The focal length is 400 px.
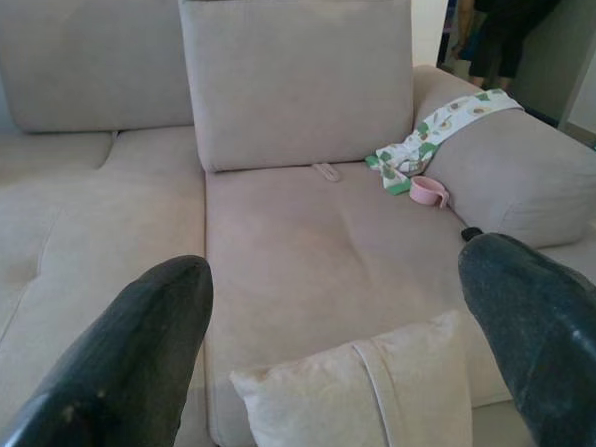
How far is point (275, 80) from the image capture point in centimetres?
94.4

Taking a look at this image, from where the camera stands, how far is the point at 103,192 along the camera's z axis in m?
0.900

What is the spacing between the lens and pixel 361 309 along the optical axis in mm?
653

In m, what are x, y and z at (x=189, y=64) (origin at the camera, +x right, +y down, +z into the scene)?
(-0.251, -0.367, 0.920)

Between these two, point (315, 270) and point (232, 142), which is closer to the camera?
point (315, 270)

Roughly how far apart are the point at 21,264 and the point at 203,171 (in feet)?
1.507

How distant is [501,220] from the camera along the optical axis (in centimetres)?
80.4

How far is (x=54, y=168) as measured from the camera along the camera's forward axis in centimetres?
100.2

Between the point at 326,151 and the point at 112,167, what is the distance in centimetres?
54.8

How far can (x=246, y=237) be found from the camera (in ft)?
2.633

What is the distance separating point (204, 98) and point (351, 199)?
41.3 centimetres

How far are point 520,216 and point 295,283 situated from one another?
0.468 metres

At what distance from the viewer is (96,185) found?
92.5 cm

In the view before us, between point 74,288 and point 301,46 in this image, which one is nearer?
point 74,288

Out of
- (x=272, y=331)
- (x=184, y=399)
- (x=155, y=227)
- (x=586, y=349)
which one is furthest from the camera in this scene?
(x=155, y=227)

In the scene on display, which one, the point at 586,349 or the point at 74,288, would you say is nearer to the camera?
the point at 586,349

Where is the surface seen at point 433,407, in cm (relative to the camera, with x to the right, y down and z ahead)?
(14.9, 20.3, 44.1)

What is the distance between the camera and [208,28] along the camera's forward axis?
89.8 centimetres

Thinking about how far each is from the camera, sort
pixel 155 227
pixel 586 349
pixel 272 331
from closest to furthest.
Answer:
1. pixel 586 349
2. pixel 272 331
3. pixel 155 227

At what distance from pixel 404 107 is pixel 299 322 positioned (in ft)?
2.131

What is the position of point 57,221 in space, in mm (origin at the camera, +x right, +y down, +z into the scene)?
(-489, -4, 808)

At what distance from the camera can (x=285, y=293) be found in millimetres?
676

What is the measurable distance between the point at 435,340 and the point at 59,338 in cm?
53.0
